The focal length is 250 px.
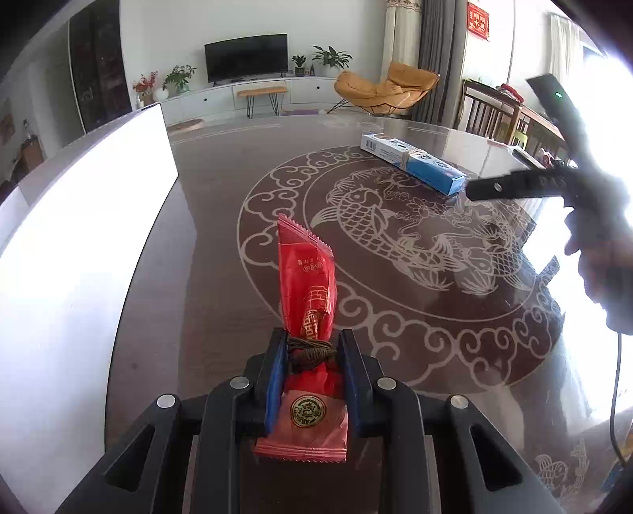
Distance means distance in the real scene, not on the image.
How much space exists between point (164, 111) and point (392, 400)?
3064 millimetres

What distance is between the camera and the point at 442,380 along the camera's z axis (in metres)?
0.110

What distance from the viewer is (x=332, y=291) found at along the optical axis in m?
0.113

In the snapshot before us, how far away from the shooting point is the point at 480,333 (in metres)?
0.130

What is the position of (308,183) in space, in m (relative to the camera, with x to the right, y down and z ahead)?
(-0.008, -0.074, 0.239)

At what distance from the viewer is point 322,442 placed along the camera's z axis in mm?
68

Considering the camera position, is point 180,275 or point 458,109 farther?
point 458,109

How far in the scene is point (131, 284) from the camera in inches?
5.81

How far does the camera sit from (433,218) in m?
0.210

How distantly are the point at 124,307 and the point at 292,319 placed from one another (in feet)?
0.425

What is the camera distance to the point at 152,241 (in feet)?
0.588

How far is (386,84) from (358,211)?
211.6cm

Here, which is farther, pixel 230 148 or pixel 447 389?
pixel 230 148

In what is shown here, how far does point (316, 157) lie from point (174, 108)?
9.057 feet

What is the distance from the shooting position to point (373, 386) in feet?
0.237

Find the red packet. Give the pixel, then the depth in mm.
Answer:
(307, 301), 108 mm

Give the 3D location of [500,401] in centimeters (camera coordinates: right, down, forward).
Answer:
(11.2, 8.4, 9.6)
